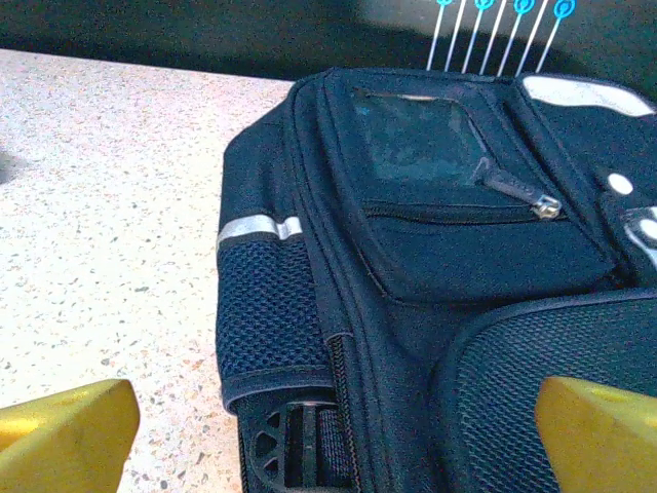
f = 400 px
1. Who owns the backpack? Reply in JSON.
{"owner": null, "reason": "can't tell from the photo"}
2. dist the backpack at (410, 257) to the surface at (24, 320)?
193 mm
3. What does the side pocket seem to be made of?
The side pocket seems to be made of mesh fabric.
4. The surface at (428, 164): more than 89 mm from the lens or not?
yes
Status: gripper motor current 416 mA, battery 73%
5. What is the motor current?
416 mA
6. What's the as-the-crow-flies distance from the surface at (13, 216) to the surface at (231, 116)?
182 mm
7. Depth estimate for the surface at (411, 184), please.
197 mm
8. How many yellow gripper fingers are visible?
Two yellow gripper fingers are visible.
